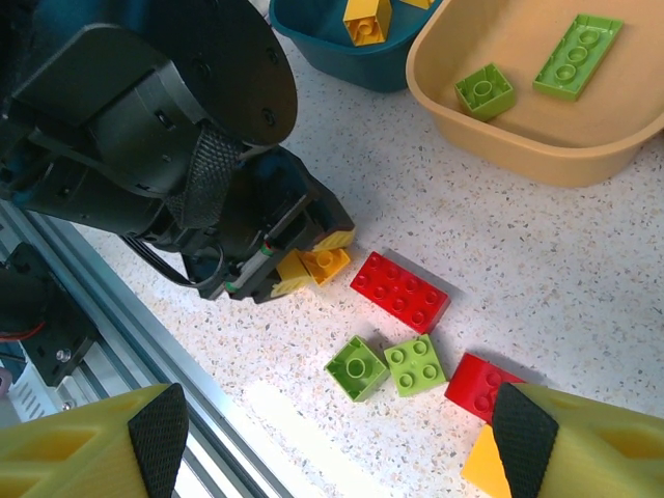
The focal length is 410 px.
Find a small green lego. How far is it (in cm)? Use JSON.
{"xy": [416, 368], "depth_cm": 26.1}
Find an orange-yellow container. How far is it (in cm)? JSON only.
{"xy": [588, 134], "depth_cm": 27.9}
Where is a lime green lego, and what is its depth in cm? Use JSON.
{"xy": [565, 75], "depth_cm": 29.1}
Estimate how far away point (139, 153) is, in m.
0.13
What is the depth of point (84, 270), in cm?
45.0
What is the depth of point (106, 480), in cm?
6.3
